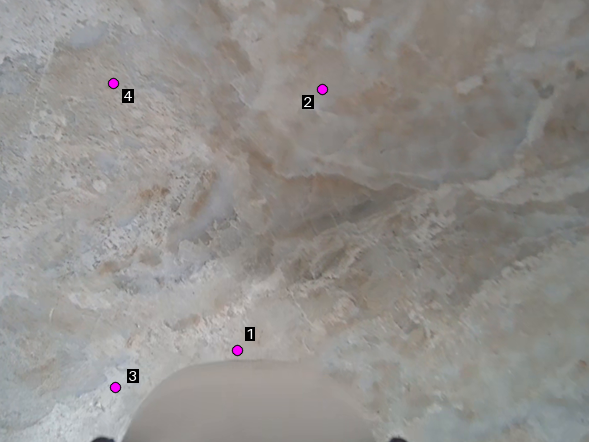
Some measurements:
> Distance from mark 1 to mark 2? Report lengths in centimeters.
10.7 centimeters
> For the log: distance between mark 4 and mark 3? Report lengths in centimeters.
11.8 centimeters
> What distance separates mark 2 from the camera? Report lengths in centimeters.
17.8 centimeters
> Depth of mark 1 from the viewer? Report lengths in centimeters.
17.6 centimeters
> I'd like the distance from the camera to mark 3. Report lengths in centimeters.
17.1 centimeters
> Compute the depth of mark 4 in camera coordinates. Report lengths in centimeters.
16.7 centimeters
